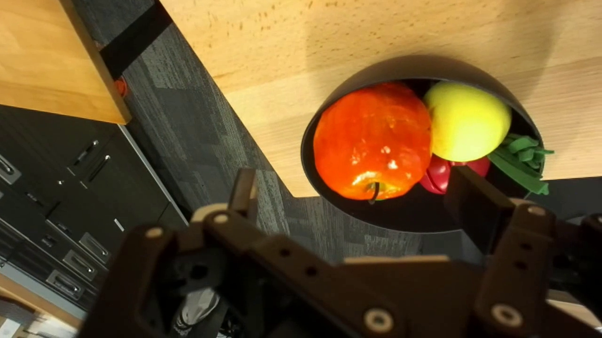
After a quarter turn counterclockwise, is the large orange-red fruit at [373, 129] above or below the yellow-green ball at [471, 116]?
below
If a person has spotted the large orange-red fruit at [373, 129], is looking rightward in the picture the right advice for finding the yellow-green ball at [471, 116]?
yes
